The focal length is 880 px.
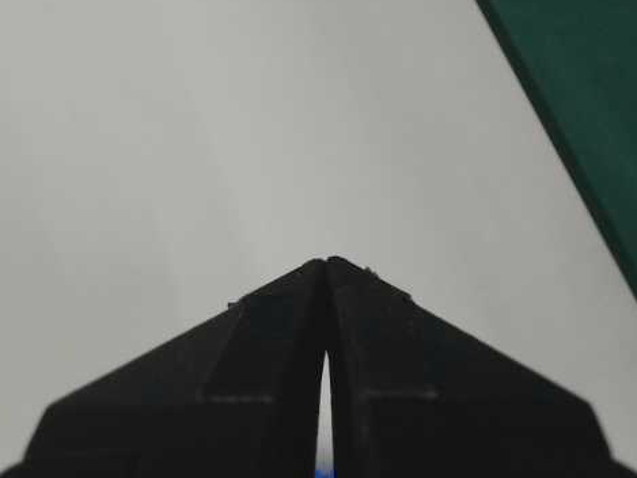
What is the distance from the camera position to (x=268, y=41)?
350 millimetres

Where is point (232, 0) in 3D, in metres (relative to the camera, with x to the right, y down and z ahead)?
(-0.034, -0.096, 0.360)

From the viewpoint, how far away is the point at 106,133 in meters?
0.342

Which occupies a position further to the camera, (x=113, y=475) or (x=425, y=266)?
(x=425, y=266)

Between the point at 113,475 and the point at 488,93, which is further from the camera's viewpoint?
the point at 488,93

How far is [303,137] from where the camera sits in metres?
0.332

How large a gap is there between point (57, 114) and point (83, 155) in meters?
0.022

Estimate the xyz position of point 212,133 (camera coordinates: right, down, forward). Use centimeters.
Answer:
(-4.0, -4.0, 33.6)

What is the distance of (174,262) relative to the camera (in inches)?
12.49

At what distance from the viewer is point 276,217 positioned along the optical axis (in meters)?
0.320

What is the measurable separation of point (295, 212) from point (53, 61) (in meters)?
0.122

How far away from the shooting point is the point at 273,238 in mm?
317

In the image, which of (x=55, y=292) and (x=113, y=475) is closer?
(x=113, y=475)

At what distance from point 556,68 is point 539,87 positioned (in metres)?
0.010

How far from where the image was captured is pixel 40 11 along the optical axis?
0.368 meters

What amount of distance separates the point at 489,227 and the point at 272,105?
9.5cm

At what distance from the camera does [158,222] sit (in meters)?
0.324

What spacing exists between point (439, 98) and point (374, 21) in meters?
0.044

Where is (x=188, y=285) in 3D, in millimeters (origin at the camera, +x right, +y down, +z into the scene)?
(-46, 17, 313)

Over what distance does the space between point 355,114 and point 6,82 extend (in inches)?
5.57

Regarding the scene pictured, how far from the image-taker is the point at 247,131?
0.335 meters
